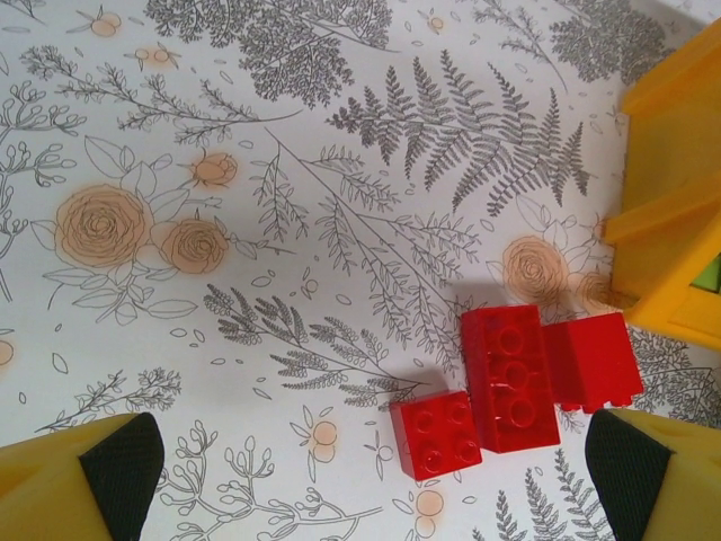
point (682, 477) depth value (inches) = 2.6
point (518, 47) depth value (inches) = 10.8
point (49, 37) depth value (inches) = 8.3
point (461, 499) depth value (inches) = 8.0
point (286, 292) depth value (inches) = 8.2
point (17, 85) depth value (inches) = 8.0
